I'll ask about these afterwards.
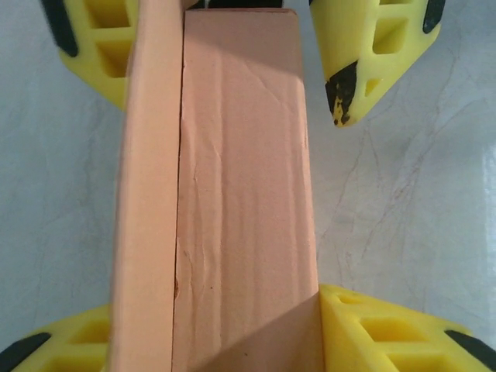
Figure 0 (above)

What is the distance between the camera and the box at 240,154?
about 3.3 inches
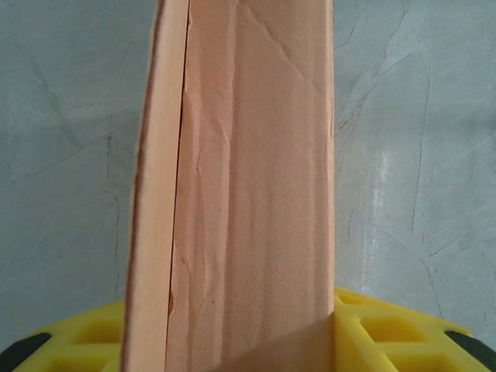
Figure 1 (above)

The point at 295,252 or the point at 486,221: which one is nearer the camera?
the point at 295,252
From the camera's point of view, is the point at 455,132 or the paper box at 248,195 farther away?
the point at 455,132
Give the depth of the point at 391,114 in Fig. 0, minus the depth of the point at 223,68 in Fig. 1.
4.3 inches
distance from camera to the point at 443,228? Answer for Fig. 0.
about 6.4 inches
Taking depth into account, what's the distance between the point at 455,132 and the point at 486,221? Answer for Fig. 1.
about 2.3 inches
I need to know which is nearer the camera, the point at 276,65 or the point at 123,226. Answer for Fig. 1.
the point at 276,65
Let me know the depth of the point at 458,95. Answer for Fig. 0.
about 7.0 inches
